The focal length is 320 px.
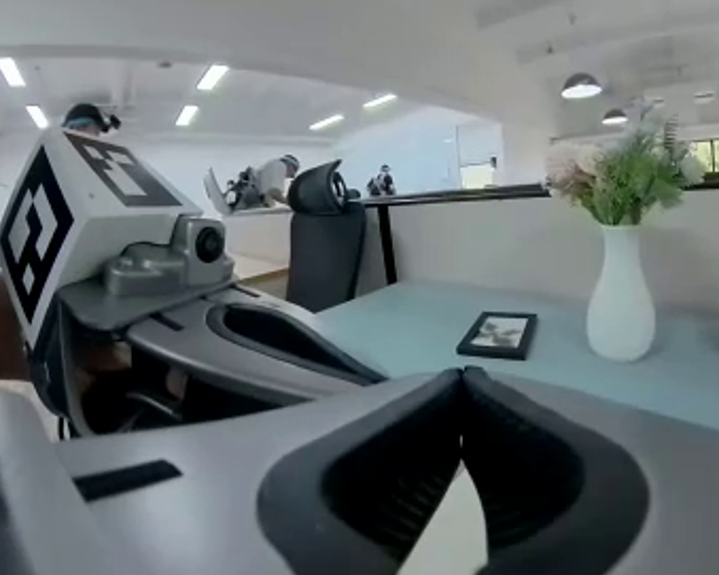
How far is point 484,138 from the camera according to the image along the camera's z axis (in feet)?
16.066

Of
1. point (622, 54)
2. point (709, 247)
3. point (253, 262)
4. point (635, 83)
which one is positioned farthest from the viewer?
point (635, 83)

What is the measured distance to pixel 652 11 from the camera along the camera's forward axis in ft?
6.561

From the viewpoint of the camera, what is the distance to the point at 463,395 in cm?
10.3

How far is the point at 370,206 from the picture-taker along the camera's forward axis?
1.027 meters

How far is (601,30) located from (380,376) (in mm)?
5488

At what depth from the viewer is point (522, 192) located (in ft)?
2.076

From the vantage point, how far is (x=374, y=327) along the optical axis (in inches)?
27.00

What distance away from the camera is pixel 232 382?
0.117 m

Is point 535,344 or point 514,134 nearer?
point 535,344

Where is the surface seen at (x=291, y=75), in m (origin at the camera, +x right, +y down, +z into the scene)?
(-0.693, -1.767, 2.487)

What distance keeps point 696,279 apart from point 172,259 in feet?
2.388

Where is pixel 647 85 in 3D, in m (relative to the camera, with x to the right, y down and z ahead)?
(4.928, -3.456, 3.364)

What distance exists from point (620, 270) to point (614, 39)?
17.086 ft

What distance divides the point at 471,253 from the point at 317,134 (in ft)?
17.927

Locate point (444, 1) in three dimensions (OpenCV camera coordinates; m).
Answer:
(0.809, -3.503, 2.898)

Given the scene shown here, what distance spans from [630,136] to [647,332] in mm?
270

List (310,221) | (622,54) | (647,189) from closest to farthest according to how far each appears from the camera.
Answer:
1. (647,189)
2. (310,221)
3. (622,54)

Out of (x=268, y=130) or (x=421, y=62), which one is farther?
(x=268, y=130)

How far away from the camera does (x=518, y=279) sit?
0.695m

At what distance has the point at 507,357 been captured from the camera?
0.463 m

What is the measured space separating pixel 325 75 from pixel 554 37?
353.9 centimetres
